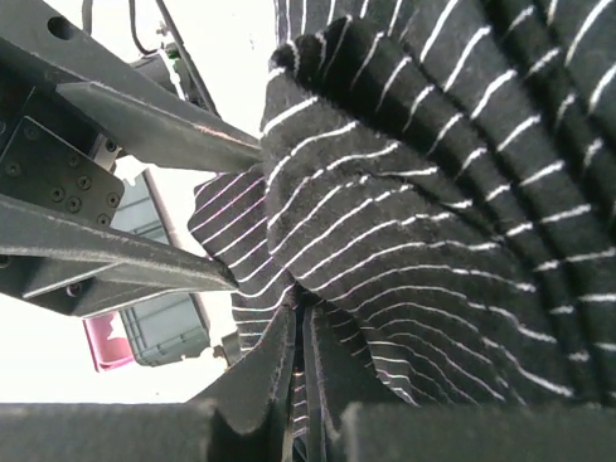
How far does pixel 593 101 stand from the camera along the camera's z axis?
0.219ft

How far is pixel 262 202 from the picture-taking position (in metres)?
0.152

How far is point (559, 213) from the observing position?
2.88 inches

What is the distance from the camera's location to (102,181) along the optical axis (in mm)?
202

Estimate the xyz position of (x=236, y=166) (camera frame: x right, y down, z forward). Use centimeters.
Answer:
(-2.5, -2.3, 17.6)

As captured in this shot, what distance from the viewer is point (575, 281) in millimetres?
76

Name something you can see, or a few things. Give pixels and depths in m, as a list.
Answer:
- underwear [509,134]: 0.076 m

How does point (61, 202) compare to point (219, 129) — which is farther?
point (61, 202)

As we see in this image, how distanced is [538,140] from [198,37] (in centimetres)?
29.6

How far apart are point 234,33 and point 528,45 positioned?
185 mm

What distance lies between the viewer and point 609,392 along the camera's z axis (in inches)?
2.90

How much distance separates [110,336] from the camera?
249.3cm

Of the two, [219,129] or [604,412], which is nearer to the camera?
[604,412]

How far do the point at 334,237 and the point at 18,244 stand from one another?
0.093 metres

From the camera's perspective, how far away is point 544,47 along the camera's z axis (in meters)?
0.069

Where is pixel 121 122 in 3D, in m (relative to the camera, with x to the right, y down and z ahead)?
(-0.065, -0.038, 0.173)

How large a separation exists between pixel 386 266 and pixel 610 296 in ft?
0.148

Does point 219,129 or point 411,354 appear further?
point 219,129
